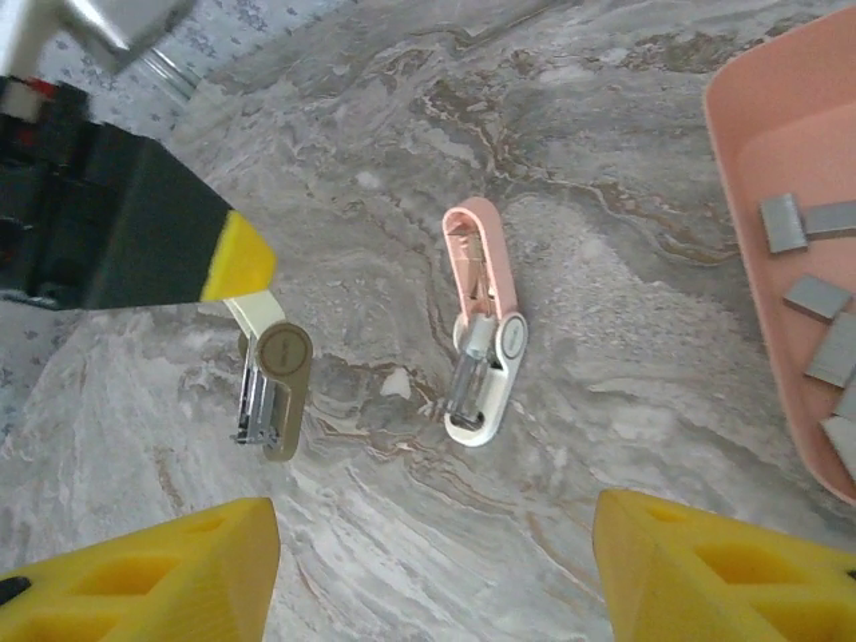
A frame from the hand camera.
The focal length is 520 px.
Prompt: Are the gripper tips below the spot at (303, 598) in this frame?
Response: no

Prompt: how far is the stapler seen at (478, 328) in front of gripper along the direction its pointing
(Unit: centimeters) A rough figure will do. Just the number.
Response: 16

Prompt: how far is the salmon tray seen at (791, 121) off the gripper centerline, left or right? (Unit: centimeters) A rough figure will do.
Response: 16 to the right

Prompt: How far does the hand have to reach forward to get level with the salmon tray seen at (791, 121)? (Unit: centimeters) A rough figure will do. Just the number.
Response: 18

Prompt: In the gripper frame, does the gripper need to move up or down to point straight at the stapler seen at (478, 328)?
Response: down

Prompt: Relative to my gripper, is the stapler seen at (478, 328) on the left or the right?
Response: right

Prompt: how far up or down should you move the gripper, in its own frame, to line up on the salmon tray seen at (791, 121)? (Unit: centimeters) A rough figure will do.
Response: 5 up

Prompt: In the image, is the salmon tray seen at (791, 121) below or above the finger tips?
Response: above

